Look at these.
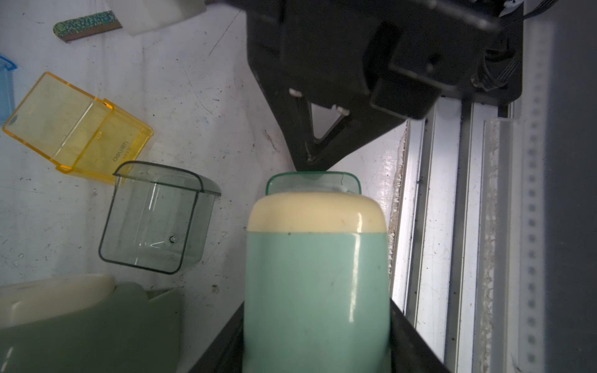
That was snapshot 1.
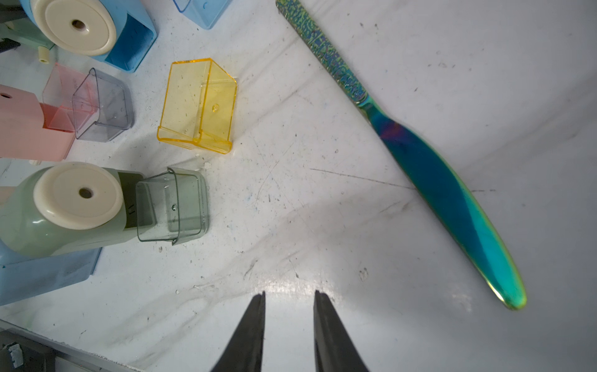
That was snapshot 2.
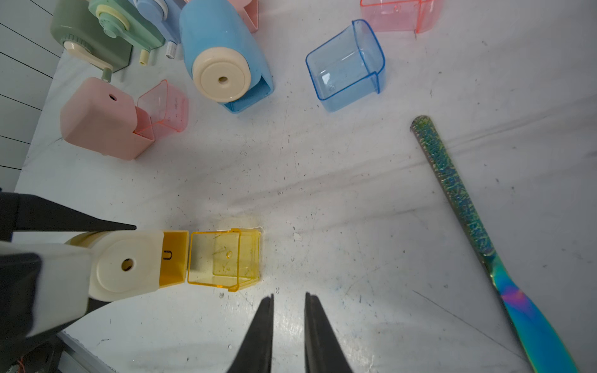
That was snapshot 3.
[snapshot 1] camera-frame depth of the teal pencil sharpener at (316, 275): 6.5 cm
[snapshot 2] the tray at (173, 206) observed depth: 17.2 cm
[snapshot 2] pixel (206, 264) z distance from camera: 18.5 cm
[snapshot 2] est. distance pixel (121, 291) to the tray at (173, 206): 14.5 cm
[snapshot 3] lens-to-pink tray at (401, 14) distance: 20.4 cm
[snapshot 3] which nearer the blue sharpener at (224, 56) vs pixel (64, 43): the blue sharpener at (224, 56)
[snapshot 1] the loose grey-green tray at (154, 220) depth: 14.6 cm
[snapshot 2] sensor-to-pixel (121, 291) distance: 23.3 cm
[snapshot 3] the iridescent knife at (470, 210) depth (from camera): 15.4 cm
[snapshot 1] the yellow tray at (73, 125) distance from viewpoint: 15.5 cm
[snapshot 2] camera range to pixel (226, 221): 17.8 cm
